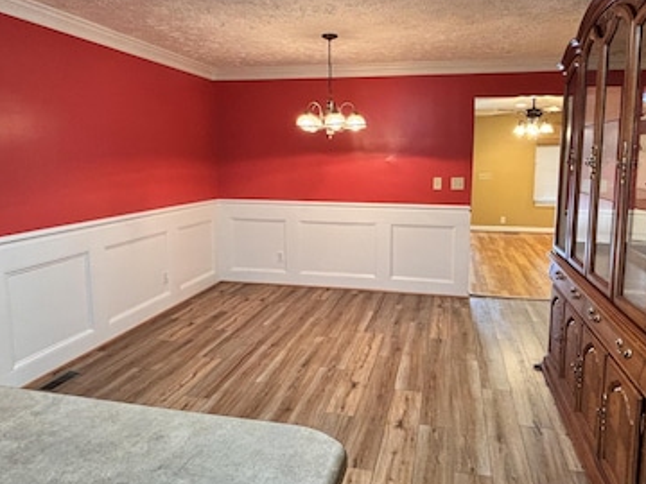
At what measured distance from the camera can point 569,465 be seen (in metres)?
2.26

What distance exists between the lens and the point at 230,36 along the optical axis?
3.67m

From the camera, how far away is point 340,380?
10.4 ft

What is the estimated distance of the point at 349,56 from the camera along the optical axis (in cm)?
436

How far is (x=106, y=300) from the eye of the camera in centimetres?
390

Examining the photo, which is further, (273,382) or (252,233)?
(252,233)

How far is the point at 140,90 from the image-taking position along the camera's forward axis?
161 inches

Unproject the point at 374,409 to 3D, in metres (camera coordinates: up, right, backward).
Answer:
(-0.97, 0.32, -2.81)

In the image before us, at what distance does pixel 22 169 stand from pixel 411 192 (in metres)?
3.43

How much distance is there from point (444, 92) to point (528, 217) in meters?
4.94

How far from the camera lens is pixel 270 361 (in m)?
3.48

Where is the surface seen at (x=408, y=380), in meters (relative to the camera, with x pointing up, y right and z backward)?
(-0.91, 0.58, -3.15)

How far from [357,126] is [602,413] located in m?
2.88

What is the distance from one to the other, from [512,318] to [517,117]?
5.32 m

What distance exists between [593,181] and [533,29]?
1652 millimetres

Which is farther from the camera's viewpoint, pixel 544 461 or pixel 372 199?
pixel 372 199

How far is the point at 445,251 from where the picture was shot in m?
4.94

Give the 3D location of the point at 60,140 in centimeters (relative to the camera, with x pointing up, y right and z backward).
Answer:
(72, -181, -335)

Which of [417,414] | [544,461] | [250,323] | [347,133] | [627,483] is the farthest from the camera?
[347,133]

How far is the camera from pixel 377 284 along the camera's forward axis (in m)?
5.19

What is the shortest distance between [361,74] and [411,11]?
1.89m

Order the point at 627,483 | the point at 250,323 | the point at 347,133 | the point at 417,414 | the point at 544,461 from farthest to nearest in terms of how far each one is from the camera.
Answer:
1. the point at 347,133
2. the point at 250,323
3. the point at 417,414
4. the point at 544,461
5. the point at 627,483

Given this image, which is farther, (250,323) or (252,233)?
(252,233)
